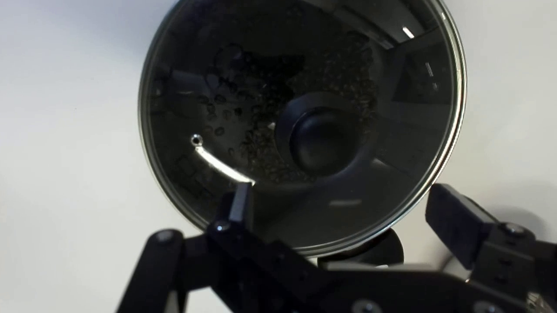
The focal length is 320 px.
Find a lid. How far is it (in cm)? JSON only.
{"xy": [339, 112], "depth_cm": 20.6}
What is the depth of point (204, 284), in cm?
11.4
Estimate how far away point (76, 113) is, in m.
0.325
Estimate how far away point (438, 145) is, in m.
0.270
